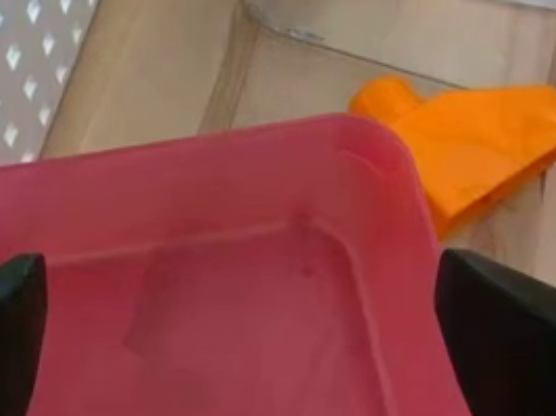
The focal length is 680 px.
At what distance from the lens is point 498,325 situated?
0.09m

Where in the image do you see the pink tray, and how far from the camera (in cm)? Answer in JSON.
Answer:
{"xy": [96, 279], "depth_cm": 24.3}

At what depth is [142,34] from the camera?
28.5 cm

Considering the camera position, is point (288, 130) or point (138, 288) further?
point (138, 288)

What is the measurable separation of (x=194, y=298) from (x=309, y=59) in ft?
0.36

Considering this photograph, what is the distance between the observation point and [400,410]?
9.14 inches

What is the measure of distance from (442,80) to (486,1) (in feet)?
0.15

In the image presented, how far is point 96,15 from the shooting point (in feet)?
0.94

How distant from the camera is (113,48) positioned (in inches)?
11.06

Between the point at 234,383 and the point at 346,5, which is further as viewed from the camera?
the point at 346,5

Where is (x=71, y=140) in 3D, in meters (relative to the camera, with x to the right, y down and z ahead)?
(-0.084, -0.027, 0.263)

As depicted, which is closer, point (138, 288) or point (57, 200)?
point (57, 200)

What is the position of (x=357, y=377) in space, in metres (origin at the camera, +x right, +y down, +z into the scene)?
(0.025, 0.056, 0.235)

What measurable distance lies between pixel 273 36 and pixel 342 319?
123 millimetres

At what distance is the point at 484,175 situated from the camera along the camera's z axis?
232 mm

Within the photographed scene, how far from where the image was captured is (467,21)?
0.29 m

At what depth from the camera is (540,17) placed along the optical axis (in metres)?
0.29

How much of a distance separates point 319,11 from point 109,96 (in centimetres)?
9.8
